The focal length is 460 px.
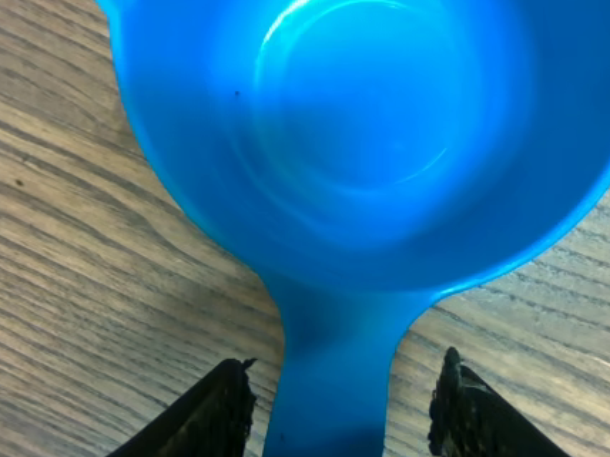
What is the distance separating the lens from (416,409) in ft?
0.394

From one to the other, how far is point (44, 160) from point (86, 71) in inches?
1.01

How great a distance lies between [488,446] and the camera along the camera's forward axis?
0.068 meters

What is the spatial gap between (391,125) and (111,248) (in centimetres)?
8.0

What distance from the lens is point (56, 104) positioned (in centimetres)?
12.8

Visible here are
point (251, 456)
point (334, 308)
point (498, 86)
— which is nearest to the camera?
point (334, 308)

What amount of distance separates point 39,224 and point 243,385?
0.075 meters

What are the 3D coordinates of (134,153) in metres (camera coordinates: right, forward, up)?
(-0.044, 0.126, 0.020)

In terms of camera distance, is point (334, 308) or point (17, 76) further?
point (17, 76)

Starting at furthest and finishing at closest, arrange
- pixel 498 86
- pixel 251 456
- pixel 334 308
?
pixel 251 456 > pixel 498 86 > pixel 334 308

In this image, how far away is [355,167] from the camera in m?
0.116

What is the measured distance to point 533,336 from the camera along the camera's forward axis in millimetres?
116

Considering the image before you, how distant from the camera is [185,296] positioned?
12.6 centimetres

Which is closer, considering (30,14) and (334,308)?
(334,308)

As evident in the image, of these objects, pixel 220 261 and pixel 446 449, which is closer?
pixel 446 449

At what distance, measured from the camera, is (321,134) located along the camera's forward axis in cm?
11.7

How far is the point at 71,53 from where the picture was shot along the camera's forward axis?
127 mm

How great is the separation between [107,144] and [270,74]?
47 millimetres

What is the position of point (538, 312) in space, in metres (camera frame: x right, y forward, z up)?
(0.061, 0.116, -0.022)

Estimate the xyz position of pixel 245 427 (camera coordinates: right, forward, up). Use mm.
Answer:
(-12, 99, -42)

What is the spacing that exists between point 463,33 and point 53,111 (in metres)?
0.108

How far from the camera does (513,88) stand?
0.099 metres

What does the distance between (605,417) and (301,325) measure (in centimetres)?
9.2
